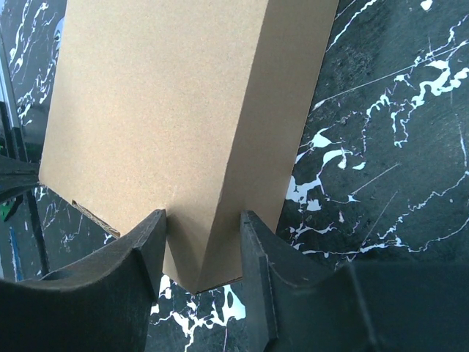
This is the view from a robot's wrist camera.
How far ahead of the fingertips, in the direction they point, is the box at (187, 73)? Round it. 5 cm
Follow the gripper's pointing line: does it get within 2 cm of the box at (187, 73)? no
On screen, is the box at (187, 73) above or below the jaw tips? above
